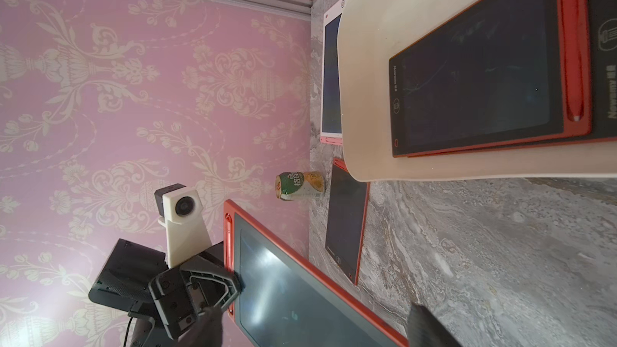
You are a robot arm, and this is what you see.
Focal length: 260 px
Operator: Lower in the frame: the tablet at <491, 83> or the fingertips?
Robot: The fingertips
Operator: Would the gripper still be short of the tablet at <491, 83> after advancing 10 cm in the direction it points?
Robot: Yes
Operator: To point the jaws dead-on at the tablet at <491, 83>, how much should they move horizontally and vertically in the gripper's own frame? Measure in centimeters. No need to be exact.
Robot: 18 cm to the right, 5 cm up
